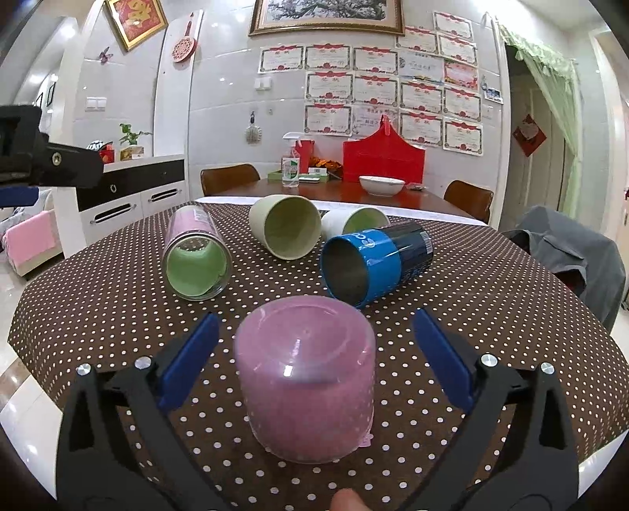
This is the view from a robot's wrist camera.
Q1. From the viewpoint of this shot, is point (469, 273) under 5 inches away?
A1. no

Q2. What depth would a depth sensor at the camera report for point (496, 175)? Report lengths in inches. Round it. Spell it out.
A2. forty-eight inches

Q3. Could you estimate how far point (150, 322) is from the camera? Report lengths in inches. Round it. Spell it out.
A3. seven inches

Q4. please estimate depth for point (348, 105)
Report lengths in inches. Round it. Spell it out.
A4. forty-nine inches

